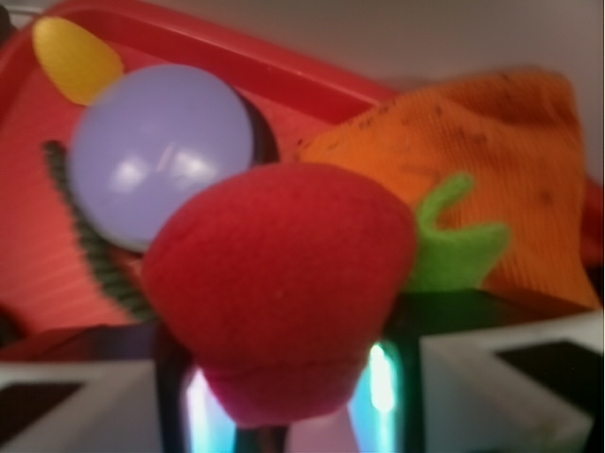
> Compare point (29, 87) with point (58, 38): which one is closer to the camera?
Looking at point (29, 87) and point (58, 38), the camera sits closer to point (58, 38).
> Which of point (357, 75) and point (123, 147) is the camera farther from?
As for point (357, 75) and point (123, 147), the farther away is point (357, 75).
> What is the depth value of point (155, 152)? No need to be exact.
The camera is separated from point (155, 152) by 105 mm.
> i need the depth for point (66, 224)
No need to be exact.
Point (66, 224) lies at roughly 147 mm from the camera.
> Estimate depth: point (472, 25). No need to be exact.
The estimated depth of point (472, 25) from the camera is 93 mm.
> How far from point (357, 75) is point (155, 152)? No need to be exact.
distance from point (155, 152) to point (357, 75) is roughly 88 mm
